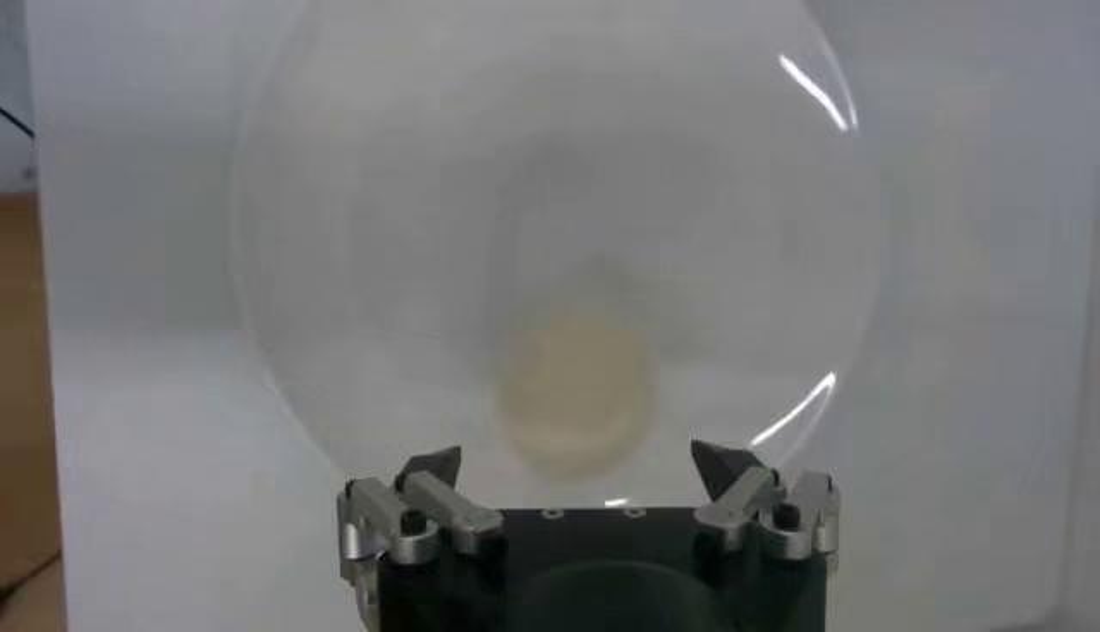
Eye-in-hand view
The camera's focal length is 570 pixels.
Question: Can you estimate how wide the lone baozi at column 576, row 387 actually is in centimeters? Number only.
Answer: 8.1

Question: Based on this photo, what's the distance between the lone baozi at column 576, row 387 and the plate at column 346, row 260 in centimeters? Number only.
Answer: 12.8

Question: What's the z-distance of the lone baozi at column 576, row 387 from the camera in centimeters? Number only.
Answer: 29.1

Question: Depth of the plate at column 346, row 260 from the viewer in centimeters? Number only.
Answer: 26.1

